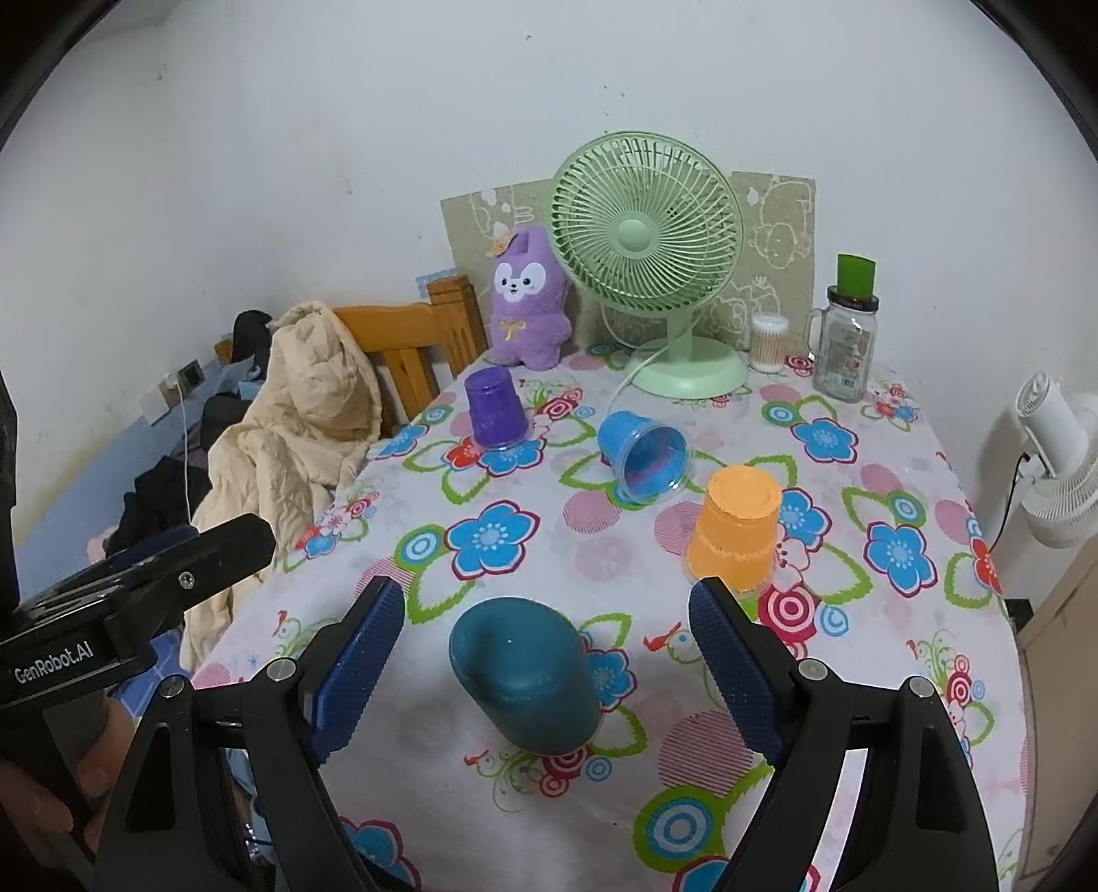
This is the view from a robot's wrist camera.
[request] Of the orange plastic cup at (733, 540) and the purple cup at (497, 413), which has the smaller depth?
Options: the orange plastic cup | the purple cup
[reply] the orange plastic cup
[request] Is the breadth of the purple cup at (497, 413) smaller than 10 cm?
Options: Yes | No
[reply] Yes
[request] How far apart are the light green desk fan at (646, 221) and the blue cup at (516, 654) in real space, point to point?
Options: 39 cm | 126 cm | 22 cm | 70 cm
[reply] 39 cm
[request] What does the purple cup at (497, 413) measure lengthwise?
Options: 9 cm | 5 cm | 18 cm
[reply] 9 cm
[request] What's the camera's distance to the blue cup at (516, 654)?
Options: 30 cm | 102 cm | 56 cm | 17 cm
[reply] 17 cm
